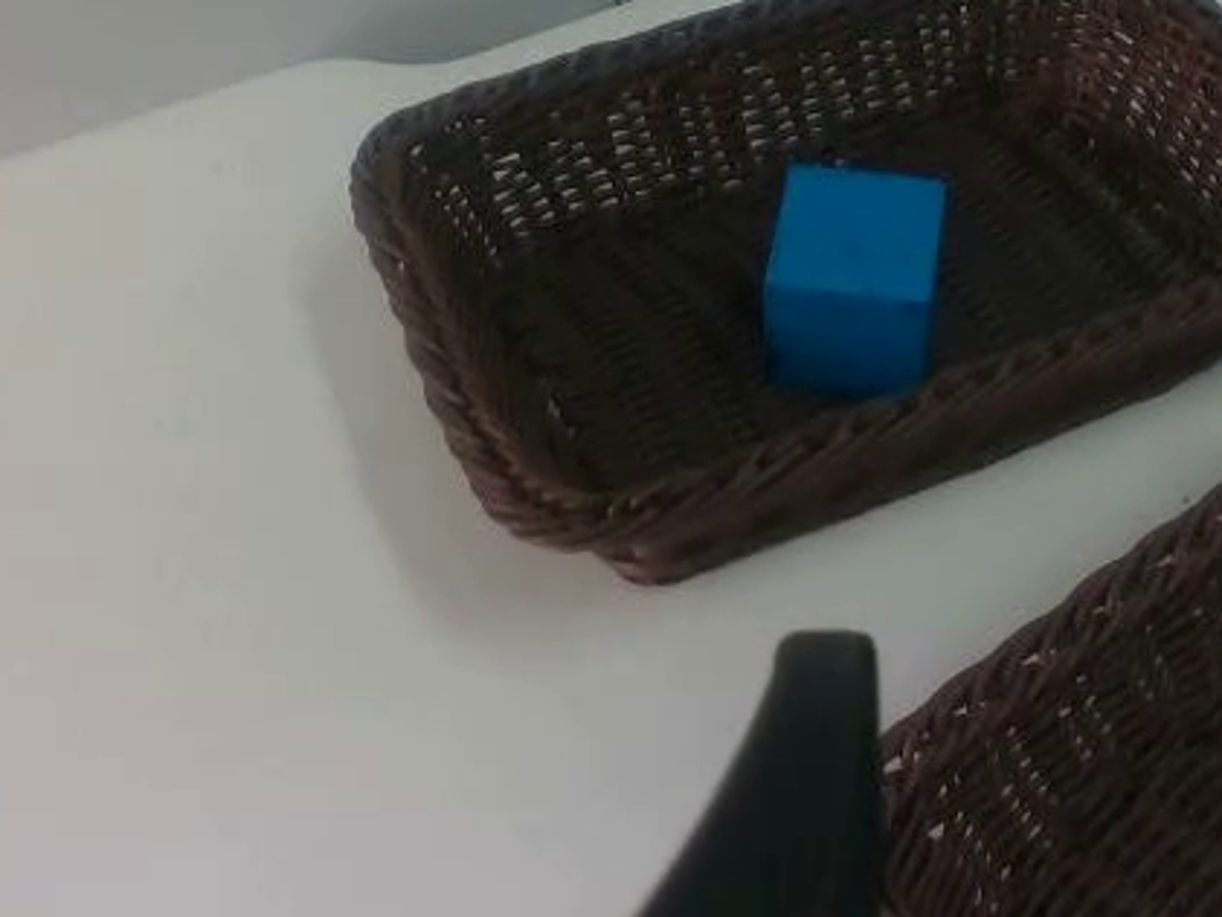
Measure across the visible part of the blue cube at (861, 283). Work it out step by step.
Physical span ≈ 5.1 cm
Edges: (764, 273), (937, 291)
Apparent span = √((937 - 764)² + (291 - 273)²) = 174 px
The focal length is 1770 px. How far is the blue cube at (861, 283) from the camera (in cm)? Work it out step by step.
Depth = focal length · physical span / apparent span = 1770 · 5.1 / 174 = 51.9 cm
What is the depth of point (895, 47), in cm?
63.0
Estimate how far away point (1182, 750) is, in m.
0.473
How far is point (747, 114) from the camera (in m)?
0.616
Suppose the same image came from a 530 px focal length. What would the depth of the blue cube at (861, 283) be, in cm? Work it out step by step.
Depth = focal length · physical span / apparent span = 530 · 5.1 / 174 = 15.5 cm
